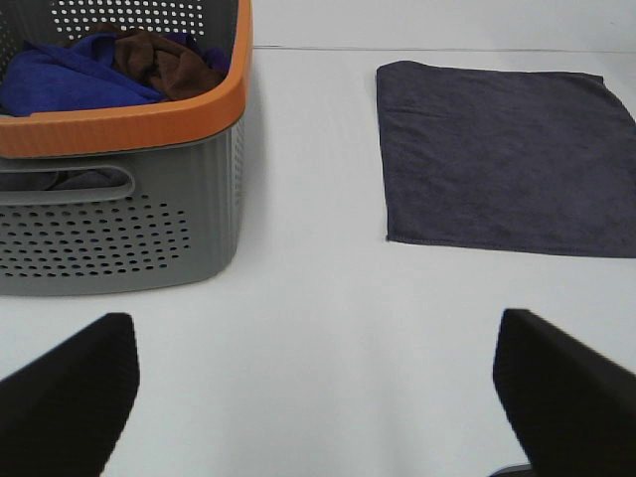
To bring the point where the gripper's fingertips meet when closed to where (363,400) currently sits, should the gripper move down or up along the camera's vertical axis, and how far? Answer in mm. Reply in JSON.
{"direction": "down", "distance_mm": 107}

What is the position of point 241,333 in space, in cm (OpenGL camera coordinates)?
(-6.0, -9.5, -39.8)

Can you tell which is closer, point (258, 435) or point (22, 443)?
point (22, 443)

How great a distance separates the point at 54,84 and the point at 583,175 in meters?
0.575

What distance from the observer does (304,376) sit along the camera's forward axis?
0.379 metres

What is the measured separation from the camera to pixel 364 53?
71.8cm

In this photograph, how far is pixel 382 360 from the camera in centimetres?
39.3

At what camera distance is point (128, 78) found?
52.5cm

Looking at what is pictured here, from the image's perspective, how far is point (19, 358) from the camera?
370 mm

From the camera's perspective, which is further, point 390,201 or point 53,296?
point 390,201

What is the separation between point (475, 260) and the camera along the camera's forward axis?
18.53 inches

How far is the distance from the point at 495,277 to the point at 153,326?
0.306 meters

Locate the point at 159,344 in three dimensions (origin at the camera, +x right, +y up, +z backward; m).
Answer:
(-0.123, -0.100, -0.387)

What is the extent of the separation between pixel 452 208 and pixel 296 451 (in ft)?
0.949

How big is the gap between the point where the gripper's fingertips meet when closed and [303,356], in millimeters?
280

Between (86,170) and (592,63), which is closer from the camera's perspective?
(86,170)

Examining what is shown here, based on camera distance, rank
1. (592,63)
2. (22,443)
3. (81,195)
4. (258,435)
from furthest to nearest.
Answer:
(592,63) → (258,435) → (81,195) → (22,443)

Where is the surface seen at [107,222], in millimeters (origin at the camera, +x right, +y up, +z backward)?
(-142, -4, -336)

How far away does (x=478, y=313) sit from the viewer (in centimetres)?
43.0

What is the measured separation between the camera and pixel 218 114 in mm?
292

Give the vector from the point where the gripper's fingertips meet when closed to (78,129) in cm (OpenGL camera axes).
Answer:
(-13.0, 7.9, -14.9)

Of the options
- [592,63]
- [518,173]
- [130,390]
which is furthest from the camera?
[592,63]

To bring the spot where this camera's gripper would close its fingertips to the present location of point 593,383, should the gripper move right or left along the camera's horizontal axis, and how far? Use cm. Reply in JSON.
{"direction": "right", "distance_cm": 4.8}

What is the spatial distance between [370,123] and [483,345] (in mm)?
303

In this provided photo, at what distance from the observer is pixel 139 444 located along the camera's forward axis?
1.105 feet

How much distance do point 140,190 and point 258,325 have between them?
15.2 centimetres

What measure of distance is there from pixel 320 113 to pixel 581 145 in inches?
12.66
